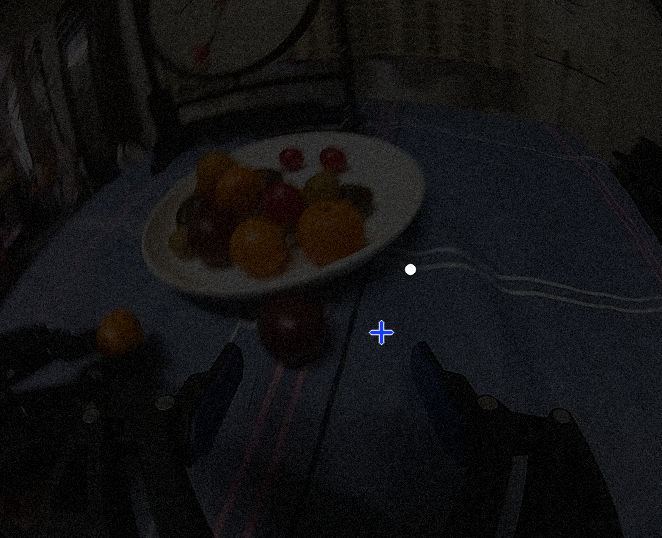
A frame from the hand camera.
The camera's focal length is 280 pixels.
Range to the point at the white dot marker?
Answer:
19.2 centimeters
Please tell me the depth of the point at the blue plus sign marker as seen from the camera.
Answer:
16.2 centimeters
